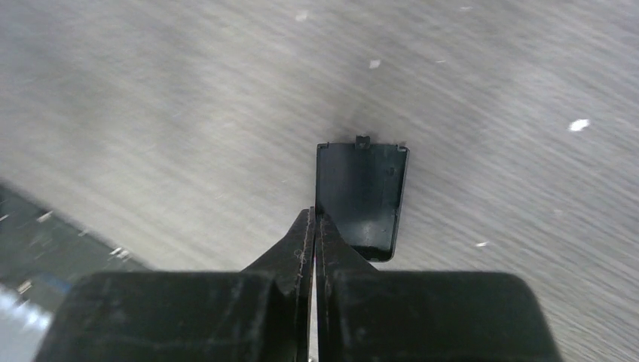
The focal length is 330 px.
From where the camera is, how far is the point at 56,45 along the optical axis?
0.520 ft

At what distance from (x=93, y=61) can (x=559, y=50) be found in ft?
0.660

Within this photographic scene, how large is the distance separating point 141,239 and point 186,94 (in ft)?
0.330

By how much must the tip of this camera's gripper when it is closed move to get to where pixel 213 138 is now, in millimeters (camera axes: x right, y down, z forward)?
(-50, -38, 11)

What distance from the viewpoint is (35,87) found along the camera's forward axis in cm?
17.1

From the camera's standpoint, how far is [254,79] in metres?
0.144

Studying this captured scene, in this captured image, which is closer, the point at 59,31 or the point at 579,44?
the point at 579,44

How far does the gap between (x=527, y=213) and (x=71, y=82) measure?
229 mm

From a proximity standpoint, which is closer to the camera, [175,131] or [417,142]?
[417,142]

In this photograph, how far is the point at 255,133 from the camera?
0.505ft

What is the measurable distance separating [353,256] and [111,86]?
0.491 ft

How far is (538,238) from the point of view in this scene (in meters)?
0.145

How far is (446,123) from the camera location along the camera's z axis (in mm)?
134

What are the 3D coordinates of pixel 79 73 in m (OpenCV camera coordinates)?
(-0.122, -0.055, 0.162)

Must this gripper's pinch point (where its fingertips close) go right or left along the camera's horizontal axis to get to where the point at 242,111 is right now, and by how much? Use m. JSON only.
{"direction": "left", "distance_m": 0.034}

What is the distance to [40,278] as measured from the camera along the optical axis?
0.234m

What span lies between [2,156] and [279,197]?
0.584ft

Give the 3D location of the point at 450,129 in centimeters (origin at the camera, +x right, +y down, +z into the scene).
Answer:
(5.3, -2.2, 13.4)

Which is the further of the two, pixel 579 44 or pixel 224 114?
pixel 224 114

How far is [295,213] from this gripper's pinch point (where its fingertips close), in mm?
21

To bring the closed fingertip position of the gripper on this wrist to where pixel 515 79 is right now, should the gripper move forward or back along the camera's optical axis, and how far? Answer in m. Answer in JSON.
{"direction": "back", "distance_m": 0.028}

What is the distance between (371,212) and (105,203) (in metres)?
0.160

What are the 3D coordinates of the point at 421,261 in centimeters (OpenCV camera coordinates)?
(5.0, 4.0, 16.2)

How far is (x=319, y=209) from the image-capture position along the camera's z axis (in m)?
0.144

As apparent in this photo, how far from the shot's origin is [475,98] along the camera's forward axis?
0.127 metres
